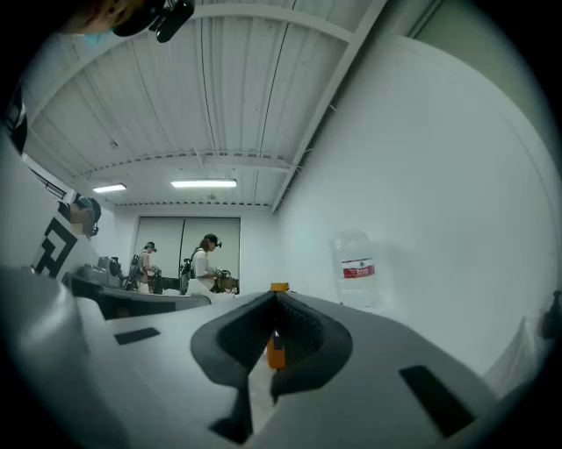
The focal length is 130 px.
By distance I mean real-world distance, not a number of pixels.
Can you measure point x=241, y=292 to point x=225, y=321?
3.36 m
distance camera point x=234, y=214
3.52 m
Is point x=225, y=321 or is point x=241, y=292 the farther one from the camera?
point x=241, y=292
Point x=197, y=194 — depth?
2.89 m
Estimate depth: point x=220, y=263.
3.18 m
